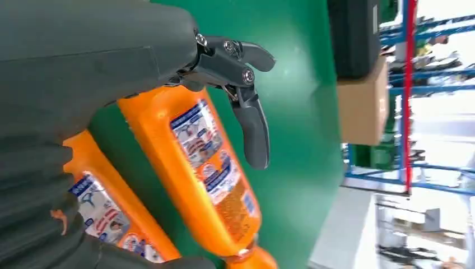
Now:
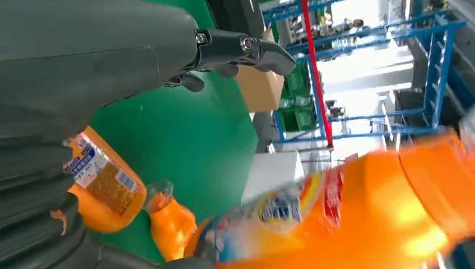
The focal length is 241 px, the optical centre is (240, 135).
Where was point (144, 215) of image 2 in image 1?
hidden
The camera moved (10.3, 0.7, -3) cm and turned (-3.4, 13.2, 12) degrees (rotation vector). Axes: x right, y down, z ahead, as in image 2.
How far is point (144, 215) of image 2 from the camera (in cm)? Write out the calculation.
In image 1: hidden, so can't triangulate
Estimated depth: about 40.0 cm
